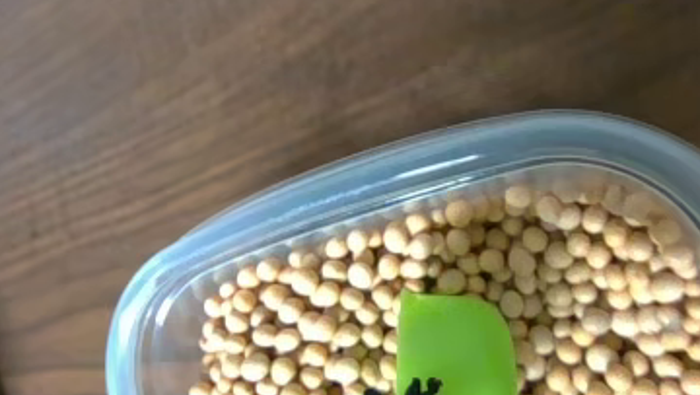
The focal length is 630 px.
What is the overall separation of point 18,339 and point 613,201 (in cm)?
27.4

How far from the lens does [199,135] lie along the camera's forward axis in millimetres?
244

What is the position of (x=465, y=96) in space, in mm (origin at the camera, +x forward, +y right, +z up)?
(197, 36, 31)

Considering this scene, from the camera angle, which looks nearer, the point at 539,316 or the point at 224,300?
the point at 539,316

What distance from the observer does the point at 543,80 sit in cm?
18.6

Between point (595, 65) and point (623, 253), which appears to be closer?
point (623, 253)

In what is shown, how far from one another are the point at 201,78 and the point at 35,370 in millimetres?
159

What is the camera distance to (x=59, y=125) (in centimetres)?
27.8

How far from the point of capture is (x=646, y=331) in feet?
0.441

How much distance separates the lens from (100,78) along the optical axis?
266mm

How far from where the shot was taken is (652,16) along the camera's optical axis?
0.173m

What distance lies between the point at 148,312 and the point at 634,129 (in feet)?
0.409

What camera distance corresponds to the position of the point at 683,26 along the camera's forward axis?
169 mm

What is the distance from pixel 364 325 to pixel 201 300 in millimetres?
48

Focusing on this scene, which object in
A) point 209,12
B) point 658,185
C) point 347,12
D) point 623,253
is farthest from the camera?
point 209,12

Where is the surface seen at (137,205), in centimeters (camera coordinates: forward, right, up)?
(26.0, -8.6, -0.3)

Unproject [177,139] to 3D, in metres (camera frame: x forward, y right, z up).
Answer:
(0.249, -0.066, 0.022)

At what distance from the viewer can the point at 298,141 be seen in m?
0.225

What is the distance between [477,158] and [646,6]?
86 millimetres

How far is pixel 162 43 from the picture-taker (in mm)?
251

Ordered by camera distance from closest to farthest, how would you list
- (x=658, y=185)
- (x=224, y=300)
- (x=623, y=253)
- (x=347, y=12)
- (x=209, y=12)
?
(x=658, y=185), (x=623, y=253), (x=224, y=300), (x=347, y=12), (x=209, y=12)

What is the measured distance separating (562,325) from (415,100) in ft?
0.301

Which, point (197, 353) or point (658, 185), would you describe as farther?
point (197, 353)
